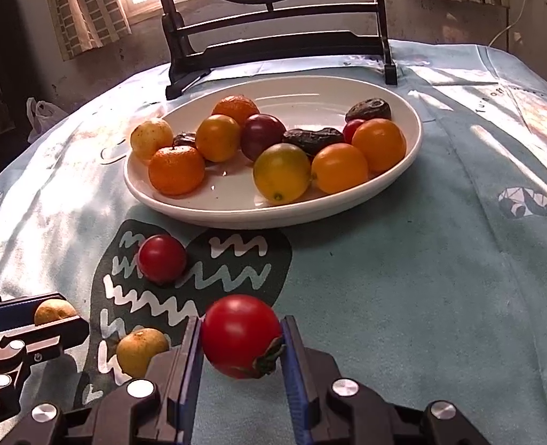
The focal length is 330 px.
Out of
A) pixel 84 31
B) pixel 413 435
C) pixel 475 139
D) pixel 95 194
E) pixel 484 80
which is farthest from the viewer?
pixel 84 31

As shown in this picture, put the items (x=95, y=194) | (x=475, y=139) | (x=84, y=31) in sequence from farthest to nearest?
(x=84, y=31) > (x=95, y=194) > (x=475, y=139)

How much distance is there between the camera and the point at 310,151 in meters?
0.23

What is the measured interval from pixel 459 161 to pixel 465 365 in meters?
0.17

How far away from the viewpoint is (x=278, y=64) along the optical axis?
54.1cm

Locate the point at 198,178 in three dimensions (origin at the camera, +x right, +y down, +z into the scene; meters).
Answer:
(-0.058, -0.034, 0.248)

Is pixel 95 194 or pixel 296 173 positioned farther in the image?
pixel 95 194

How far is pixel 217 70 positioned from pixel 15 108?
135.2cm

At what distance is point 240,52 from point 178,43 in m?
0.11

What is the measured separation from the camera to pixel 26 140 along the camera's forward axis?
50.76 inches

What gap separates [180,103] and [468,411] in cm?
46.9

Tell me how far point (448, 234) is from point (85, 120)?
54.3 cm

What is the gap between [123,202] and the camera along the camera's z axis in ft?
0.90

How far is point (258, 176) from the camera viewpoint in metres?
0.22

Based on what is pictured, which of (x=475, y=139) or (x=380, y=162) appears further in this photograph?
(x=475, y=139)

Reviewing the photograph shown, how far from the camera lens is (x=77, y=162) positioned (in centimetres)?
36.6

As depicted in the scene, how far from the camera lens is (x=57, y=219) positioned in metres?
0.28

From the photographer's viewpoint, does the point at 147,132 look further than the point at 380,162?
Yes

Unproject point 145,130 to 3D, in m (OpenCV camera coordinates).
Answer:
(-0.109, -0.081, 0.263)

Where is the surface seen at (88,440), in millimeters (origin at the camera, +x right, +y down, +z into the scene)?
(-42, 50, 54)

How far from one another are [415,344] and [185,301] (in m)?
0.13

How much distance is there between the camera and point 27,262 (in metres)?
0.24

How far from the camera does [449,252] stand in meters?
0.18
